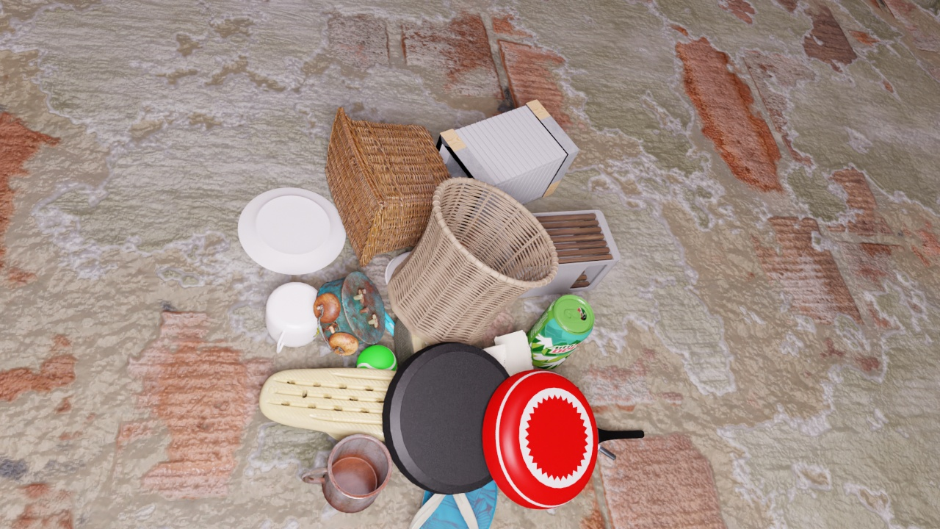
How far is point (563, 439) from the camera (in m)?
1.040
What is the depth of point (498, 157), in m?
1.272
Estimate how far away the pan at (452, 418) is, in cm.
104.2
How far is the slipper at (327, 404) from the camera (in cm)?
104.1
